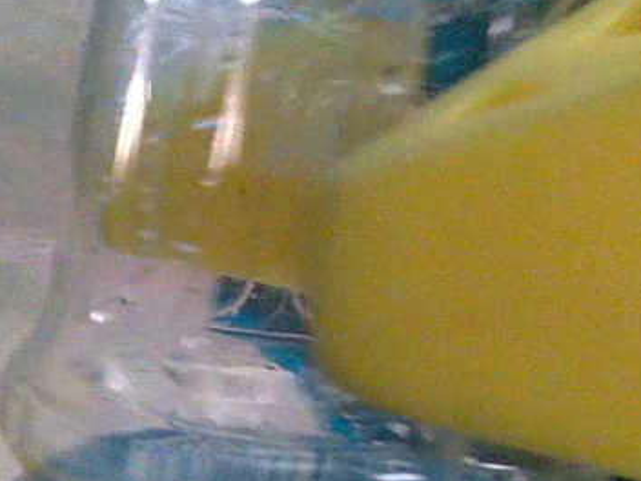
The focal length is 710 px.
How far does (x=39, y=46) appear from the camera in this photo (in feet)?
0.65

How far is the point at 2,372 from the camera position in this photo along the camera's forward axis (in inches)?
10.73

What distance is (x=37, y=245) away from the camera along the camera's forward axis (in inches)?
9.18

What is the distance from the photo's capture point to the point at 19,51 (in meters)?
0.20

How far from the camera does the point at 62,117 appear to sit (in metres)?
0.21

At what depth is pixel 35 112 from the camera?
0.685ft

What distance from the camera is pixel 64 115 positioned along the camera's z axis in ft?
0.69

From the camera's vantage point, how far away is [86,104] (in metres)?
0.20

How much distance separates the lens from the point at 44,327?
0.25 meters
